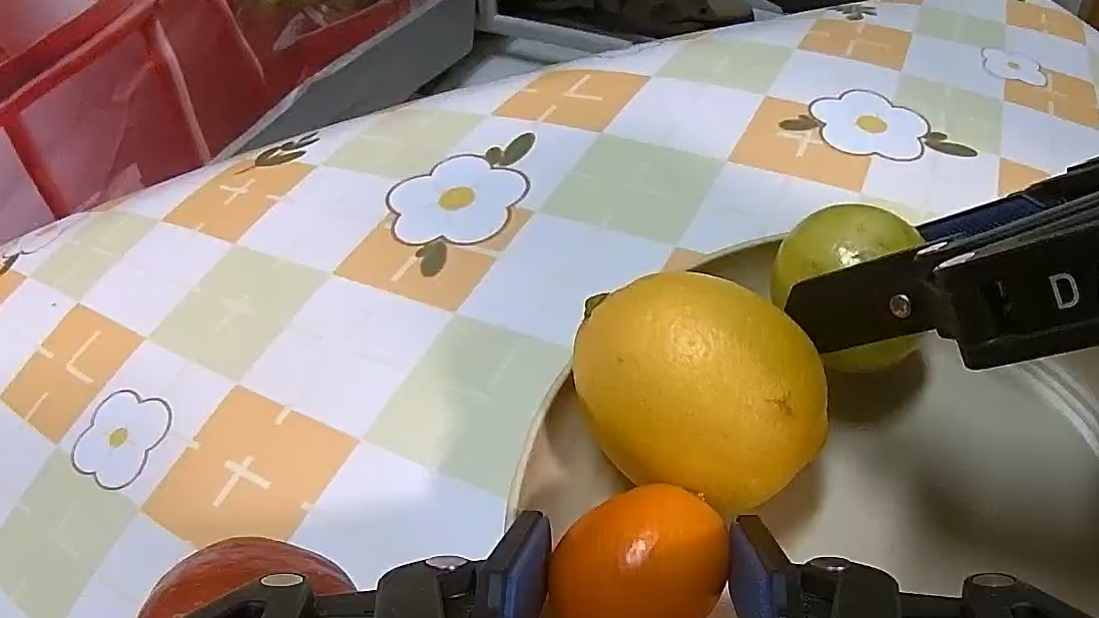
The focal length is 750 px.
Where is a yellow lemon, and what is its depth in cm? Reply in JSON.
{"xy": [702, 388], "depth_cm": 16.1}
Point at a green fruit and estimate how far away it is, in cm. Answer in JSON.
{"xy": [831, 238], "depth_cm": 19.8}
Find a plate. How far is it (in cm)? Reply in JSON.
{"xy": [1070, 474], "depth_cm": 19.6}
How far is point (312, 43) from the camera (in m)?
0.85
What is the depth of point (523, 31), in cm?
120.9
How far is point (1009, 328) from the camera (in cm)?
11.3
